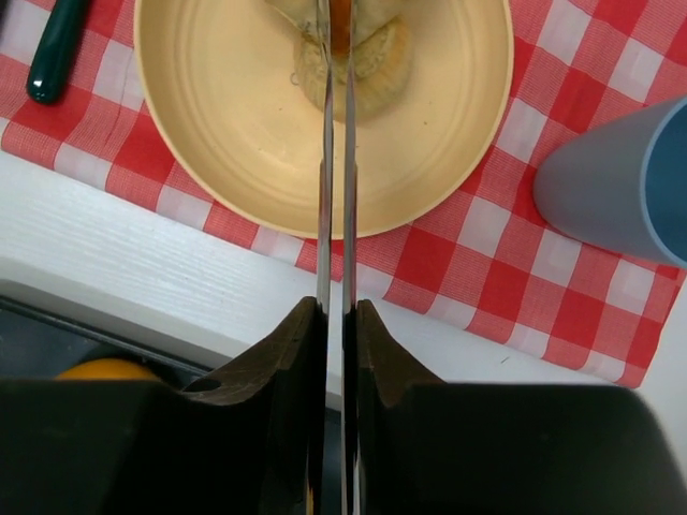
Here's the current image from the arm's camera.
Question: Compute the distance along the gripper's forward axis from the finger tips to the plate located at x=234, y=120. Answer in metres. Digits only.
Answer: 0.13

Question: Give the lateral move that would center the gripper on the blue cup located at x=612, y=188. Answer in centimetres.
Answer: 12 to the right

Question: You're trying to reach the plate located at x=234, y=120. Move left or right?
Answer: left

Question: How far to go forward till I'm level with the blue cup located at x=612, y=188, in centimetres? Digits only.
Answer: 6

